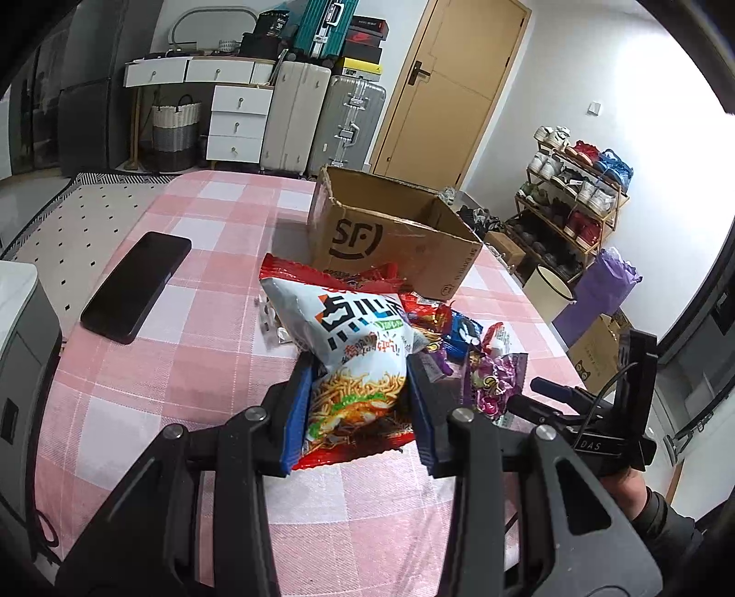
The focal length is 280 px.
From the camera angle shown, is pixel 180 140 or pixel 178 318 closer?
pixel 178 318

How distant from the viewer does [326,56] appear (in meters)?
1.216

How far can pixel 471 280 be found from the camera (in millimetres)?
471

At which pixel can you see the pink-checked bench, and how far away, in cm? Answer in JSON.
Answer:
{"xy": [192, 257], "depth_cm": 31.1}

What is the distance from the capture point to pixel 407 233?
309mm

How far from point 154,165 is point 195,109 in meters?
0.441

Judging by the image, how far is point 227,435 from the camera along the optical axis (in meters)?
0.063

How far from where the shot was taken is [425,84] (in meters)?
1.788

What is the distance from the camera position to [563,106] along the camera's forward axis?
4.506ft

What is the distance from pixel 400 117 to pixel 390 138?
20.4 cm

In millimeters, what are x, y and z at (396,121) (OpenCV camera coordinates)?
(294, -1335, 1992)

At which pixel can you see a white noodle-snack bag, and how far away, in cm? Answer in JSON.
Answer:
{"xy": [353, 358], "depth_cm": 9.7}

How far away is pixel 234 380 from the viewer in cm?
21.8

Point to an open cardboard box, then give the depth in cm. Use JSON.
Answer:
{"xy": [390, 234], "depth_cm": 30.7}

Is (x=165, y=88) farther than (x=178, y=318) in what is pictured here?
Yes

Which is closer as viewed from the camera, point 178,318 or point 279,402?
point 279,402

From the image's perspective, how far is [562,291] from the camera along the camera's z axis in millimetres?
1132

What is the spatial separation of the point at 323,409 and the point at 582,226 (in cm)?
171.4

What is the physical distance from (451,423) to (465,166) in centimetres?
279.8

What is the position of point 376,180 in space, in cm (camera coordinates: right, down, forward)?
(2.6, -16.5, 41.4)
